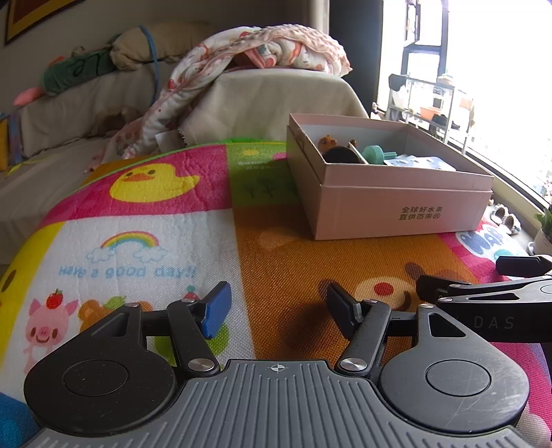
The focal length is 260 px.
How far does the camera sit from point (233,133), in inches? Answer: 17.2
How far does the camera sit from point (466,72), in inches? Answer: 60.6
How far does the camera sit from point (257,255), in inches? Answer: 7.6
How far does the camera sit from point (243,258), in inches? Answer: 7.5
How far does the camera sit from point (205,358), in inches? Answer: 2.5
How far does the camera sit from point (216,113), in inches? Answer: 15.6
